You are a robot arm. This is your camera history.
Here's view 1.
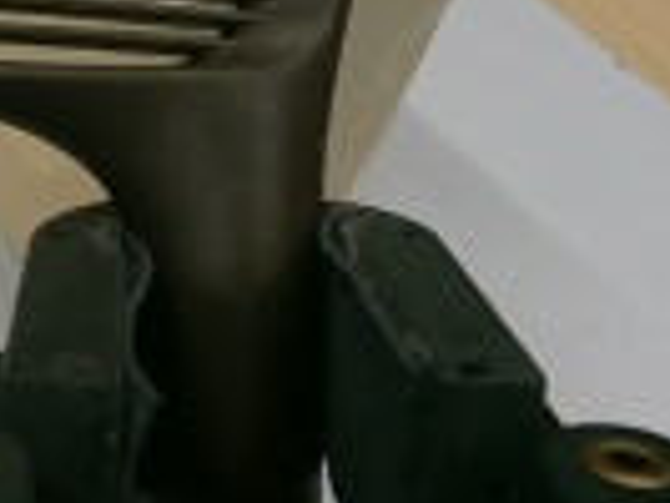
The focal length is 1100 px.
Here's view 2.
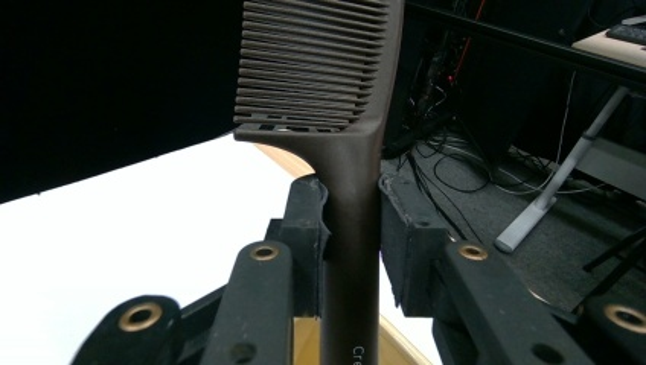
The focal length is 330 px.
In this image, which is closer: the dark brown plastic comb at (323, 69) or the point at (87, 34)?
the dark brown plastic comb at (323, 69)
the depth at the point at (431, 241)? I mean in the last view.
roughly 70 millimetres
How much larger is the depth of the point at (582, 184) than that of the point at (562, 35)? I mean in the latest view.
roughly 363 millimetres
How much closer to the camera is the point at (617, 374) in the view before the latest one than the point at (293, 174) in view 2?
135 millimetres
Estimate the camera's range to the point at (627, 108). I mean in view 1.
roughly 358 millimetres
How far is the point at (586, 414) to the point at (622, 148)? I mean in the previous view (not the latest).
roughly 97 millimetres
